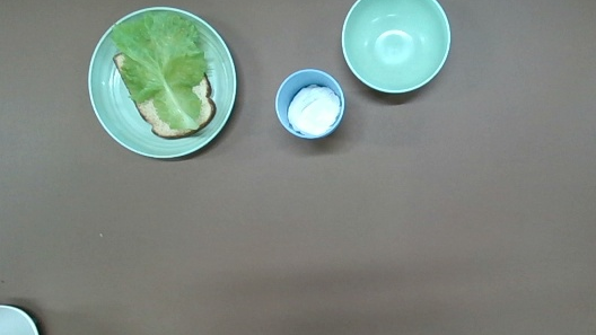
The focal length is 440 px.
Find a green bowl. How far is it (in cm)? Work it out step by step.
Pixel: (396, 31)
Edges: (342, 38), (449, 38)
Span in pixels = 449 - 342 = 107 px
Physical span ≈ 13.4 cm
Distance = focal length * physical span / span in pixels = 440 * 13.4 / 107 = 55.1 cm
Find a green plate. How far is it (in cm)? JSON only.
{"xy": [115, 112], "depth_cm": 59.2}
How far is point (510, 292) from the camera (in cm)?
61.1
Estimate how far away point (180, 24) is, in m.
0.572
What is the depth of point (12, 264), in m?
0.627
